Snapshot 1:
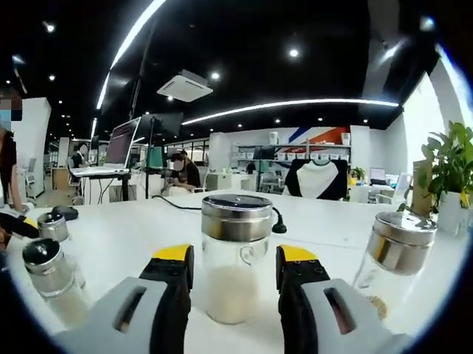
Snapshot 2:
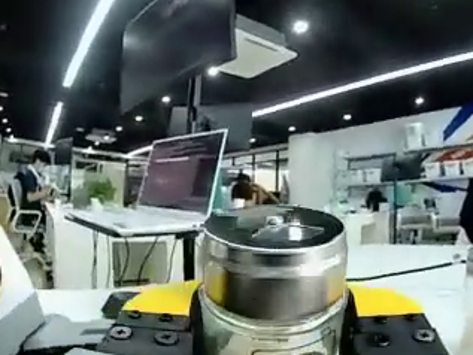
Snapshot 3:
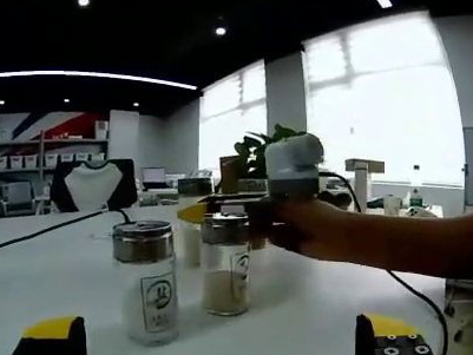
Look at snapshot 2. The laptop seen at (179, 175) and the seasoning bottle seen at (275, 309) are 32.3 inches apart.
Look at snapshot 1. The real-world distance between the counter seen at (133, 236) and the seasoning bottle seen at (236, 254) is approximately 10.9 inches.
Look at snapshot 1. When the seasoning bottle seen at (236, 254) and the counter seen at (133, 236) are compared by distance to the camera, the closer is the seasoning bottle.
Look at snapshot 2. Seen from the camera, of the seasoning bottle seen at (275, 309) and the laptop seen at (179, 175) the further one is the laptop.
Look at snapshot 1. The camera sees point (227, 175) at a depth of 137.1 inches.
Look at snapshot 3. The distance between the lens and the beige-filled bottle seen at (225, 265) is 7.8 inches.
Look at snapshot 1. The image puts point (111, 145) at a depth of 26.1 inches.
